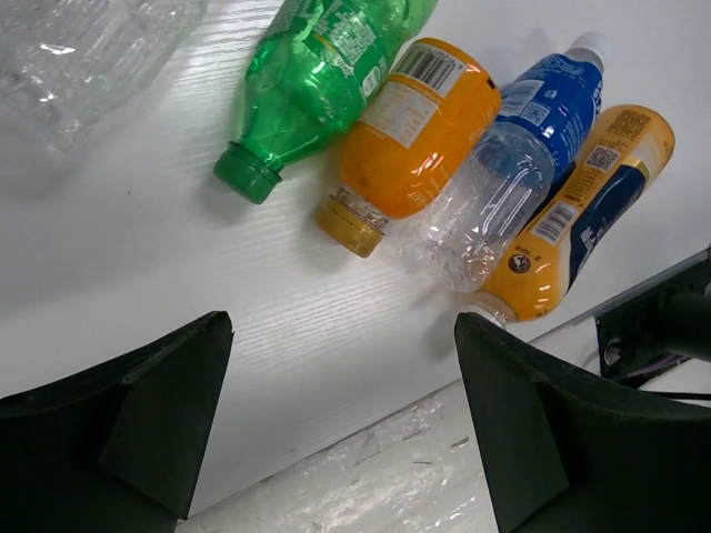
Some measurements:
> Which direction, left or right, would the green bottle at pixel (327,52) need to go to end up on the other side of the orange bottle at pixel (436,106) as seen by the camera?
Right
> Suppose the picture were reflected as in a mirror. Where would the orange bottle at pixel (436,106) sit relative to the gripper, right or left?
Left
